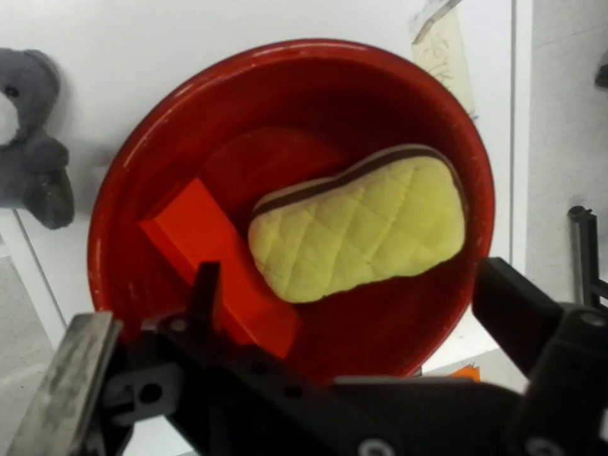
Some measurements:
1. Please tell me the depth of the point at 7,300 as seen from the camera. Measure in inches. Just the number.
42.8
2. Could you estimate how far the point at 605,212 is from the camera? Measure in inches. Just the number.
56.0
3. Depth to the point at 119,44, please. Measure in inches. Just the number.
7.2
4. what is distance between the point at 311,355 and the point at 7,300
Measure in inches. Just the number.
45.0
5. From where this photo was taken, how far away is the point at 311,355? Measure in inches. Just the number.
8.5
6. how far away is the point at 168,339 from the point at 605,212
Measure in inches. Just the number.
62.8
